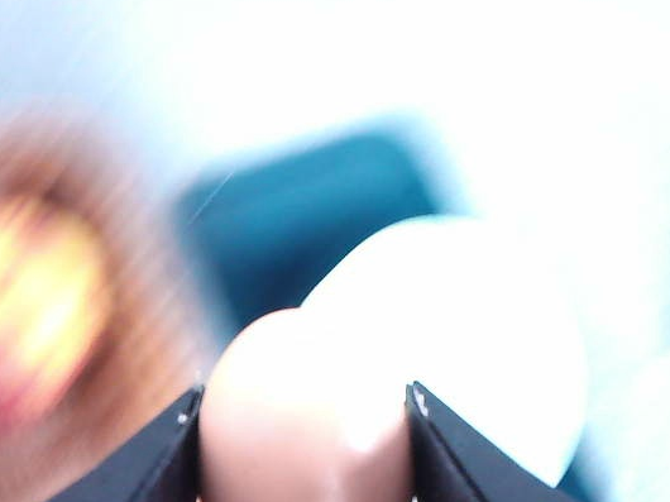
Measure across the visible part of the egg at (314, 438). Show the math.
Actual size: about 4.0 cm
Edges: (200, 438), (408, 438)
Size in pixels = 408 - 200 = 208 px
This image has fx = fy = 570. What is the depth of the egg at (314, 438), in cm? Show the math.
Distance from the camera = focal length * actual size / size in pixels = 570 * 4.0 / 208 = 11.0 cm
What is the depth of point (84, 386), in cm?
26.5
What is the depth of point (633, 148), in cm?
46.6
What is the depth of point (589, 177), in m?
0.441
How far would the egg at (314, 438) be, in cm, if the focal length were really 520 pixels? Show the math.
Distance from the camera = focal length * actual size / size in pixels = 520 * 4.0 / 208 = 10.0 cm
